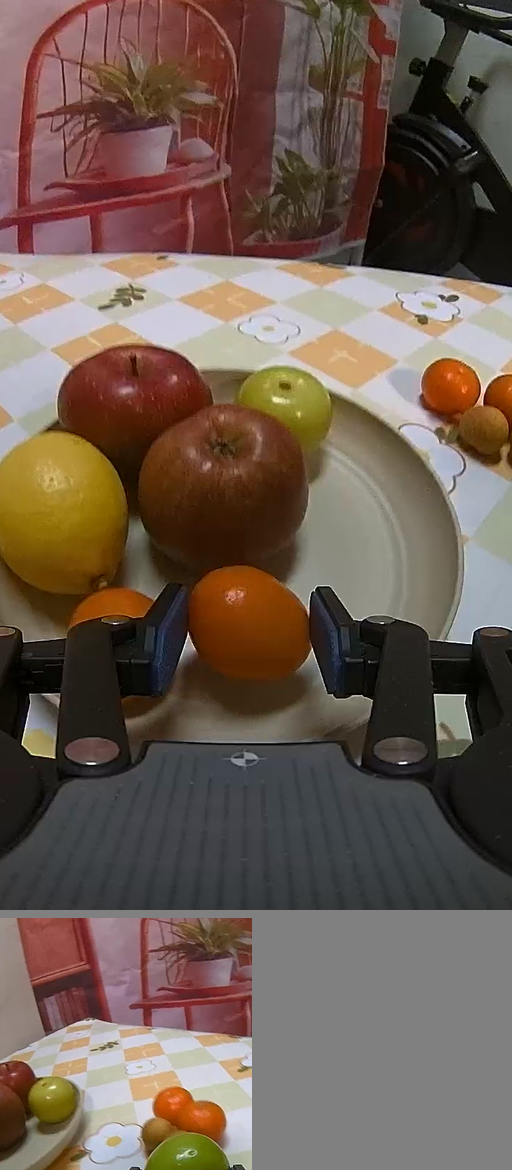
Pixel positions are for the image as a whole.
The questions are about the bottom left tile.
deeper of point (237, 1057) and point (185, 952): point (185, 952)
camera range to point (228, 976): 88 centimetres
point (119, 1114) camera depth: 30 centimetres
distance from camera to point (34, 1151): 26 centimetres
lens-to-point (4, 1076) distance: 32 centimetres
